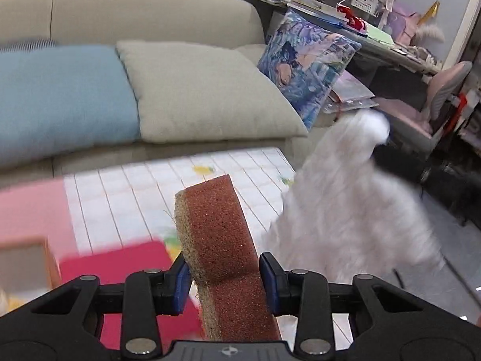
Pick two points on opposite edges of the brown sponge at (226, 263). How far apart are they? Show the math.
True size ≈ 3.0 cm
Edges: (191, 274), (257, 255)
Size in the image = √((257 - 191)² + (274 - 255)²) = 69 px
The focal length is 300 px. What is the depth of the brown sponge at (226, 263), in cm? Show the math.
Distance = focal length · true size / size in the image = 300 · 3.0 / 69 = 13.0 cm
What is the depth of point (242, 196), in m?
0.58
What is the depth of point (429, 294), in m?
0.99
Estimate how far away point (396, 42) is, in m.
1.56
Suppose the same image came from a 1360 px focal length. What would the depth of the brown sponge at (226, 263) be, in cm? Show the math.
Distance = focal length · true size / size in the image = 1360 · 3.0 / 69 = 59.1 cm
